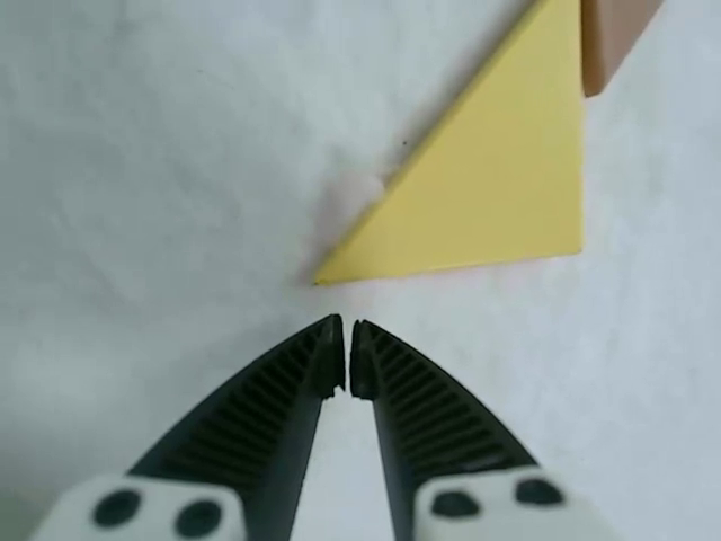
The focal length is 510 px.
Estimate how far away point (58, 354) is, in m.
0.129
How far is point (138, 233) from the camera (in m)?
0.128
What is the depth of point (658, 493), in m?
0.167
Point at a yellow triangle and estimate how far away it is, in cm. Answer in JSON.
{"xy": [487, 192], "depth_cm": 13.4}
